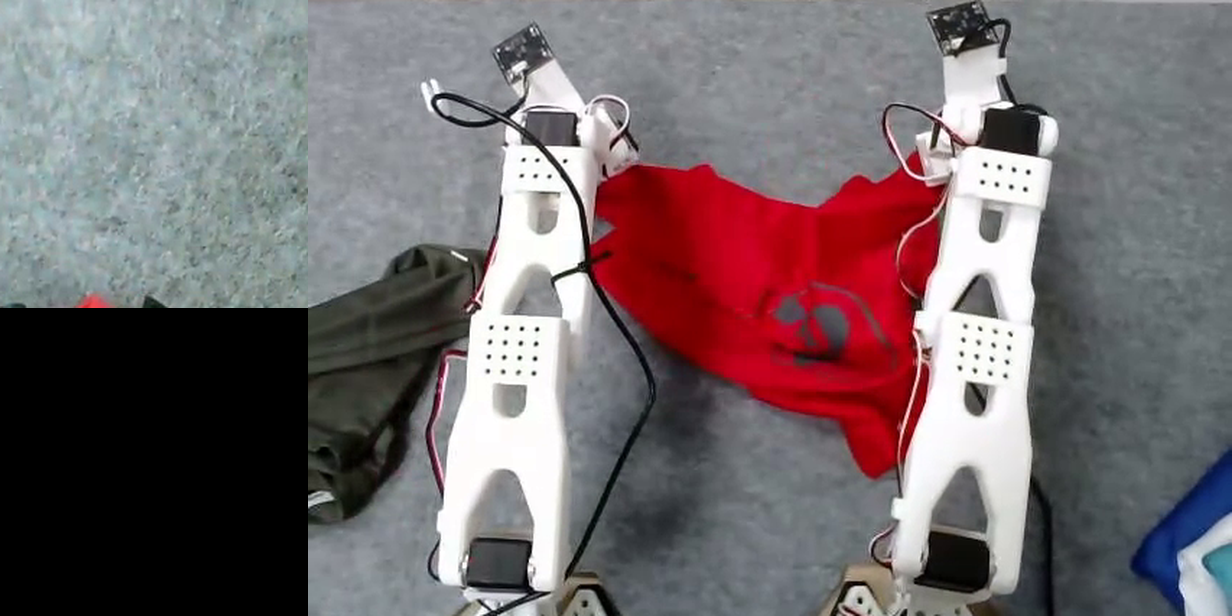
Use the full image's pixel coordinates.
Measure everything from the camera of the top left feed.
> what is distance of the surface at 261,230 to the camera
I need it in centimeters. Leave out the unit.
14.6
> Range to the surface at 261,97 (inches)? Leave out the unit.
5.8
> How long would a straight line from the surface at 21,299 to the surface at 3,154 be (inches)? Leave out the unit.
1.1
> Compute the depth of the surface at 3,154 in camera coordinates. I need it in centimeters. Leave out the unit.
12.3
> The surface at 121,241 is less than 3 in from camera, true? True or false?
False.
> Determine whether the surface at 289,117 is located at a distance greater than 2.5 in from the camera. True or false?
True.
